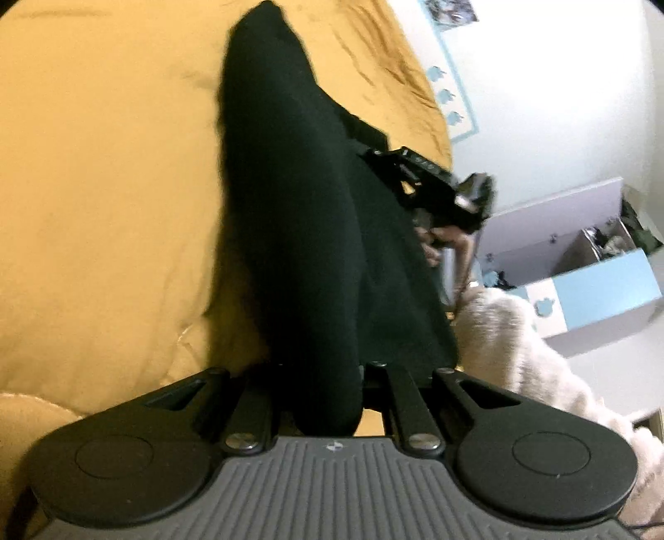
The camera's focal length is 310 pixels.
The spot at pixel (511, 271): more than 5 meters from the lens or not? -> No
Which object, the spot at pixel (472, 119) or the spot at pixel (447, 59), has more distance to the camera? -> The spot at pixel (472, 119) lies farther out.
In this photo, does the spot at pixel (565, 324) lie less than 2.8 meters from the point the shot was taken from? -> Yes
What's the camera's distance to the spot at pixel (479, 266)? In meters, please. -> I'd say 2.21 meters.
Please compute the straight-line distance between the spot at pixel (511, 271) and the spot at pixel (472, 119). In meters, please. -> Estimated: 1.21 meters.
